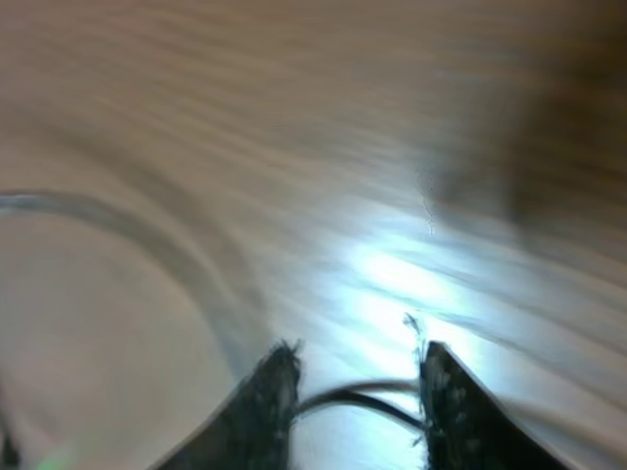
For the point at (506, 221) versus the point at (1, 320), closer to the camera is the point at (506, 221).
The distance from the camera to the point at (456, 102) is 0.108 m.
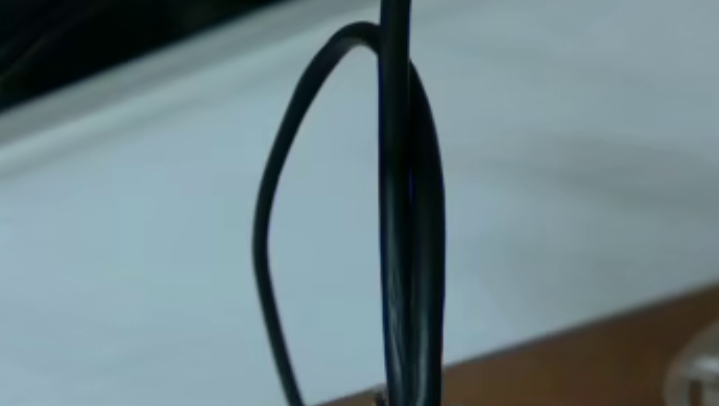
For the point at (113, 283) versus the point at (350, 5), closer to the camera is the point at (350, 5).
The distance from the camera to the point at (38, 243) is 0.536 m.
